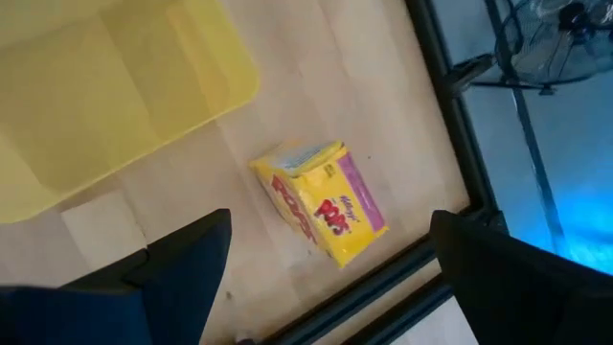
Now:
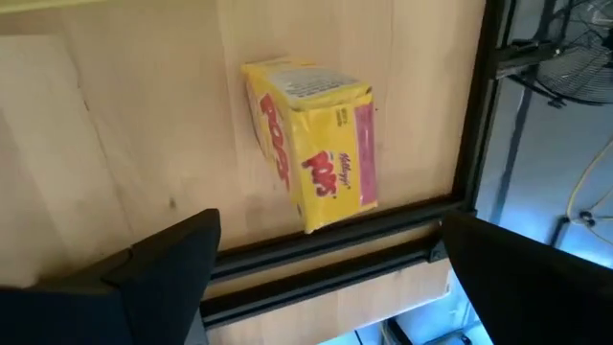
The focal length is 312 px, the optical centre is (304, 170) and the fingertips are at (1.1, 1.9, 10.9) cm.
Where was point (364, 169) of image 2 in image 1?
[363, 202]
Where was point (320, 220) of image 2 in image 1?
[347, 256]
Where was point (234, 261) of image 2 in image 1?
[296, 332]
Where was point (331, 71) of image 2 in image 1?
[315, 142]
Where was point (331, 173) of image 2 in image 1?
[339, 214]
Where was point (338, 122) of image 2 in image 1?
[328, 174]
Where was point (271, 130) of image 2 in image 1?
[287, 202]
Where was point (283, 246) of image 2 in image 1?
[336, 304]
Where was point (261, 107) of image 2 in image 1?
[274, 187]
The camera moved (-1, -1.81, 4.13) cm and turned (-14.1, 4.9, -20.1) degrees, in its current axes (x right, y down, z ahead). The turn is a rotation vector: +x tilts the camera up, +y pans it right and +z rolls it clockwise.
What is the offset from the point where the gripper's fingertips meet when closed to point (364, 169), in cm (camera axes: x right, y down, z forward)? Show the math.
Match in image 1: (363, 202)
Lens distortion: small
With the camera's turn undone = (363, 202) rotated by (14.1, -4.9, 20.1) degrees = (335, 140)
Shift in x = 335 - 364 = -29 px
Pixels from centre = 335 - 304 = 31 px
Depth = (focal length * move right - pixels from centre * move ahead) / shift = (312 * (-1) - 31 * 4.13) / (-29) = (-312 - 128.03) / (-29) = -440.03 / (-29) = 15.2 cm
Right of the camera = (x - centre x) * depth / focal length = (364 - 304) * 15.2 / 312 = 2.9 cm
Down from the camera = (y - centre y) * depth / focal length = (169 - 170) * 15.2 / 312 = 0.0 cm
Offset = (right, down, depth) - fingertips = (2.9, 0.0, 15.2) - (1.1, 1.9, 10.9) = (1.8, -1.9, 4.3) cm
Between the fingers? no
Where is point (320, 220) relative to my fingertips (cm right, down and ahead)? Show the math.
Match in image 1: (347, 256)
Lens distortion: small
With the camera's turn undone = (347, 256) rotated by (14.1, -4.9, 20.1) degrees = (302, 183)
Shift in y = 183 - 220 = -37 px
Pixels from centre = 183 - 170 = 13 px
Depth = (focal length * move down - pixels from centre * move ahead) / shift = (312 * (-1.81) - 13 * 4.13) / (-37) = (-564.72 - 53.69) / (-37) = -618.41 / (-37) = 16.7 cm
Right of the camera = (x - centre x) * depth / focal length = (320 - 304) * 16.7 / 312 = 0.9 cm
Down from the camera = (y - centre y) * depth / focal length = (220 - 170) * 16.7 / 312 = 2.7 cm
Offset = (right, down, depth) - fingertips = (0.9, 2.7, 16.7) - (1.1, 1.9, 10.9) = (-0.2, 0.8, 5.8) cm
Between the fingers? no
